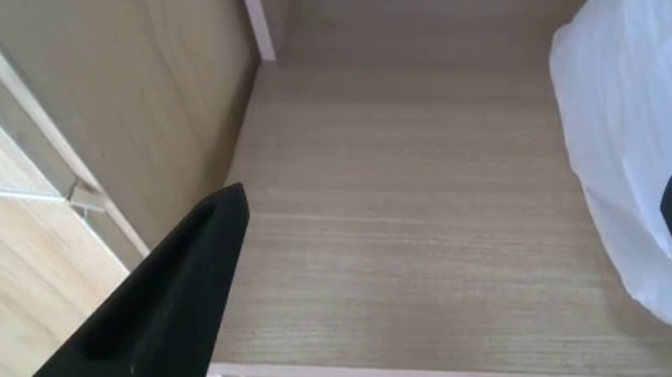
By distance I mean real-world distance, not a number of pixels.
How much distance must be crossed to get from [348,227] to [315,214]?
0.03 metres

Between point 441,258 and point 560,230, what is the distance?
104 mm

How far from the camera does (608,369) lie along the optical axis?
359 millimetres

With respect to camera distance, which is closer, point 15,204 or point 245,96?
point 15,204

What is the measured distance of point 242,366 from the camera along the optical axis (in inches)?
15.59

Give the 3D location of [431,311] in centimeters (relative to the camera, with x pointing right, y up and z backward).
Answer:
(7.2, -9.3, -40.0)

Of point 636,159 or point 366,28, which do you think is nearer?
point 636,159

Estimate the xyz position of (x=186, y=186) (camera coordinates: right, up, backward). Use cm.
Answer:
(-12.6, 0.1, -48.8)

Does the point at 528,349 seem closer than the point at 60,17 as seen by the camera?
No

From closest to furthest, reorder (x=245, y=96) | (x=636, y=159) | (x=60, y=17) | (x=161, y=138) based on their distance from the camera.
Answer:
(x=60, y=17) < (x=636, y=159) < (x=161, y=138) < (x=245, y=96)

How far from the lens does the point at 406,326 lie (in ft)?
1.29

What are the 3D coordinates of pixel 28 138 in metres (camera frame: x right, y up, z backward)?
(-0.168, 0.027, -0.325)

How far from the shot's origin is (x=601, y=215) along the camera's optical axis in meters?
0.42

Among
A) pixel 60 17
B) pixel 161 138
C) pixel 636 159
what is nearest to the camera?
pixel 60 17

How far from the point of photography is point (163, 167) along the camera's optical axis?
17.73 inches

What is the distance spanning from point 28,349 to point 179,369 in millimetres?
677

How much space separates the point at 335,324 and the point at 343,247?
0.221ft

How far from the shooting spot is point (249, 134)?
0.53 meters

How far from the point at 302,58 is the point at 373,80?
82 millimetres

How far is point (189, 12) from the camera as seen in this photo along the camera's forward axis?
0.47 metres

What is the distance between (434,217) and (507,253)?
6.7cm

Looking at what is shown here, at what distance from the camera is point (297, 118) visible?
1.762 ft

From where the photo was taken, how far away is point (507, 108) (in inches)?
20.62
